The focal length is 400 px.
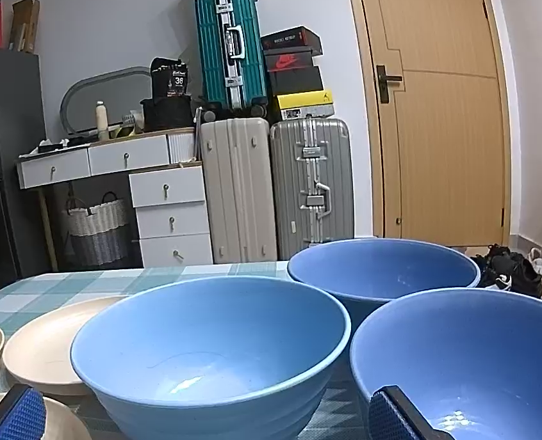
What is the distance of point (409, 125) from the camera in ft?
7.961

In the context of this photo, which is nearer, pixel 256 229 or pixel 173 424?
pixel 173 424

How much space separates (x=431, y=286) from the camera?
1.256 feet

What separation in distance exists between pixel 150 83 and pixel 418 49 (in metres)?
1.752

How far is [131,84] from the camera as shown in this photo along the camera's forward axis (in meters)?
2.202

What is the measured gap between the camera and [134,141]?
5.965ft

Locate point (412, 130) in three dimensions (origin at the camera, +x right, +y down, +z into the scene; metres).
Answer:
(0.940, -0.606, 2.432)

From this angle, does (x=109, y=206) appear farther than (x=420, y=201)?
No

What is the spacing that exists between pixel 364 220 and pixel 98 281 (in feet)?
6.750

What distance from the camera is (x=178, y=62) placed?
1867 millimetres

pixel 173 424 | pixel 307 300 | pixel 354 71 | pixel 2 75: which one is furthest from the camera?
pixel 354 71

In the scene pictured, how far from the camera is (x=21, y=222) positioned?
1.983m

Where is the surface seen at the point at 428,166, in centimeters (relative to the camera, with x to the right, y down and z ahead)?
(105.6, -37.8, 246.6)

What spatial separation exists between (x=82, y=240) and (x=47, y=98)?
1.183 metres

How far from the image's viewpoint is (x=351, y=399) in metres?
0.298

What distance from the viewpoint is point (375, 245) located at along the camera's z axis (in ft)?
1.441

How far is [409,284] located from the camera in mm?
405

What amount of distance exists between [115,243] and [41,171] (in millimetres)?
584

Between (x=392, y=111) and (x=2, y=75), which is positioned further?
(x=392, y=111)

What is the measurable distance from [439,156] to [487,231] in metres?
0.647

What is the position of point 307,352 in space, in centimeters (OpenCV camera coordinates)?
(2.8, 9.6, 27.7)

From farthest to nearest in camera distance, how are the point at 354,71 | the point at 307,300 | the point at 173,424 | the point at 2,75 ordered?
the point at 354,71 → the point at 2,75 → the point at 307,300 → the point at 173,424

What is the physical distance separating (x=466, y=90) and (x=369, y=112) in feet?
2.520
